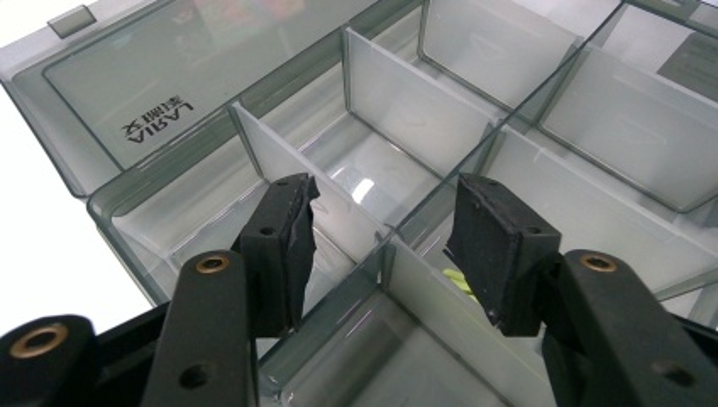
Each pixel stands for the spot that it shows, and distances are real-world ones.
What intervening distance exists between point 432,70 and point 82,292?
17.0cm

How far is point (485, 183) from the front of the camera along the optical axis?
3.12 inches

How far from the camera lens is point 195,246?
0.441 feet

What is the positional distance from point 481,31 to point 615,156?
7.2cm

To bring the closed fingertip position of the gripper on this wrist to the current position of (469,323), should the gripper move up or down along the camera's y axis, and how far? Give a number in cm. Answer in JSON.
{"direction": "down", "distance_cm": 2.7}

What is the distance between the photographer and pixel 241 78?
0.583 ft

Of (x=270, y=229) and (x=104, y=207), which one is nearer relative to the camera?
(x=270, y=229)

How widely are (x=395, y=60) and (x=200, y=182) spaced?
0.292 ft

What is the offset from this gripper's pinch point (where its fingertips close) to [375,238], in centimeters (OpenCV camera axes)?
(-0.6, 0.7, -1.6)

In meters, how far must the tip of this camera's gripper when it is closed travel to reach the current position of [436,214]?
0.01

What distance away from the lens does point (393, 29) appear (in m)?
0.17

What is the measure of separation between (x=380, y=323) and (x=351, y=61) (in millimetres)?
94

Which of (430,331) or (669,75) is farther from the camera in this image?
(669,75)

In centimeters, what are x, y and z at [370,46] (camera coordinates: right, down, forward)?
(0.4, -5.3, 12.4)

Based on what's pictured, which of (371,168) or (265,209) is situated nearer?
(265,209)

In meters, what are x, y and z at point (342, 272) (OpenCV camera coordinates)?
(-0.006, 0.024, 0.130)

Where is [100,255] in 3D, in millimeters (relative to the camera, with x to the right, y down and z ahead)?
(-95, 19, 135)

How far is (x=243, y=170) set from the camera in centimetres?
15.0

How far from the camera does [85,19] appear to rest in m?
0.19

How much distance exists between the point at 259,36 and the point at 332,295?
0.16 m

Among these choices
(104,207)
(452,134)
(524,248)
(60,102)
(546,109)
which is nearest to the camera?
(524,248)

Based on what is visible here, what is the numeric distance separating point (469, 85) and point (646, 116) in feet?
0.23

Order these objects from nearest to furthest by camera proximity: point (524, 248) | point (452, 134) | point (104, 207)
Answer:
1. point (524, 248)
2. point (104, 207)
3. point (452, 134)

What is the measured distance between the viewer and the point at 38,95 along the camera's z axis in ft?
0.57

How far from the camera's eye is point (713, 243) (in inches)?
5.23

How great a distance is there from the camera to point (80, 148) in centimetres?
15.9

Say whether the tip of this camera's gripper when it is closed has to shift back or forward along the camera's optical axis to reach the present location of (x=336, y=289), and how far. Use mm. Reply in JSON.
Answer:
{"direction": "back", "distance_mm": 33}
